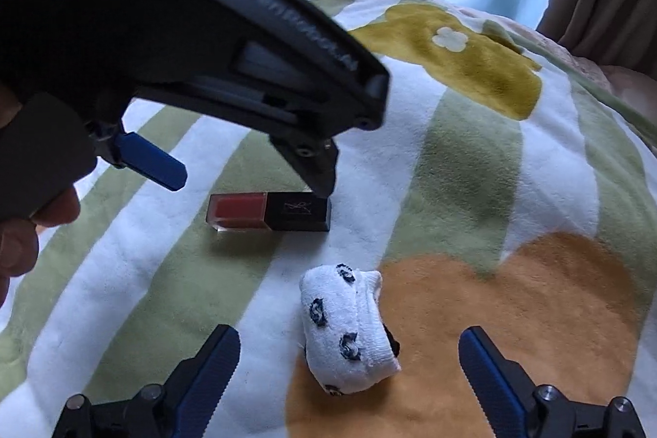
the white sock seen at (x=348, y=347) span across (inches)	1.5
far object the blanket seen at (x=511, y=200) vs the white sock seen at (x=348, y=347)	blanket
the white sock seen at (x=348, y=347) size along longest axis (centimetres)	6.6
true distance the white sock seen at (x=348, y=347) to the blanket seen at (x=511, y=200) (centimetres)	14.2
